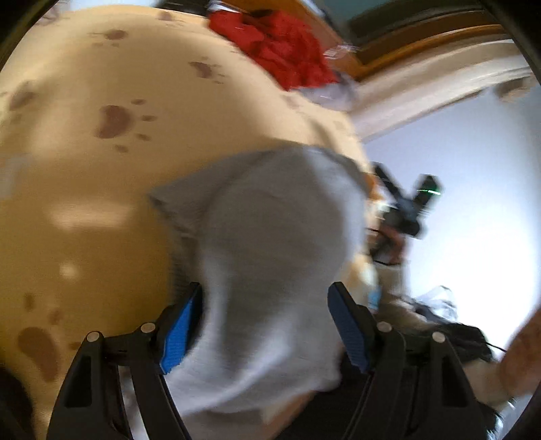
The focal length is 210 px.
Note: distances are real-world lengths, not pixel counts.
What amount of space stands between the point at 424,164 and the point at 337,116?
186.2 cm

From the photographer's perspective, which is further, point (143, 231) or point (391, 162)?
point (391, 162)

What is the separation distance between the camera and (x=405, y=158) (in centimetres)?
179.5

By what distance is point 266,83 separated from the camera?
0.32 meters

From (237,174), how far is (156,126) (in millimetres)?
96

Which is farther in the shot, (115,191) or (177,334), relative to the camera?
(115,191)

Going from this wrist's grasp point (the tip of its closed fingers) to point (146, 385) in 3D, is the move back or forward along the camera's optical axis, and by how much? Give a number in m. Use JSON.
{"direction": "back", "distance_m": 0.087}

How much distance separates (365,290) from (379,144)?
85.74 inches

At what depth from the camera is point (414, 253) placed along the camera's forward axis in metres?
1.94

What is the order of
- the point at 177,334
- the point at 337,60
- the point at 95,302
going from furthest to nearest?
the point at 337,60, the point at 95,302, the point at 177,334

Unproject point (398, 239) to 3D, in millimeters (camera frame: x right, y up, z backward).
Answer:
(250, -20, -339)

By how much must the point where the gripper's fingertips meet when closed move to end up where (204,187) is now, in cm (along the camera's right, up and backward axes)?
(-5.6, 7.2, -4.8)

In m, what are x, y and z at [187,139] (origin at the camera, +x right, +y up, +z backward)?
(-0.077, 0.087, -0.180)

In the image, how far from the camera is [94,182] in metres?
0.11

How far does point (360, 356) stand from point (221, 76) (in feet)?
1.12

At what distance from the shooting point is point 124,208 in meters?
0.13

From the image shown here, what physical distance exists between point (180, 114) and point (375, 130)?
1163 mm

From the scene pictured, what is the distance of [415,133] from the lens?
1.62 metres

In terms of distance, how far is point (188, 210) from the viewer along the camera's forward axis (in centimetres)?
16.2

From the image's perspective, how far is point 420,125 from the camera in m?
1.54

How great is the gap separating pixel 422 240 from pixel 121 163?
252.4 cm

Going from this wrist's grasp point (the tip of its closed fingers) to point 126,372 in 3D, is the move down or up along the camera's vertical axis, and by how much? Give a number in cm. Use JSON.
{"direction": "down", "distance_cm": 6.2}

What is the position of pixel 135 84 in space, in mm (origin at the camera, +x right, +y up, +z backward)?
(-137, 151, -145)

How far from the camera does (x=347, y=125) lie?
0.59 metres

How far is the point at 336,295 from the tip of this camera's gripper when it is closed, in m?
0.05

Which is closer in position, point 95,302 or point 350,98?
point 95,302

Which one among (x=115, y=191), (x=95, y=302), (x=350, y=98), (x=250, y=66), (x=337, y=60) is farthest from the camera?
(x=337, y=60)
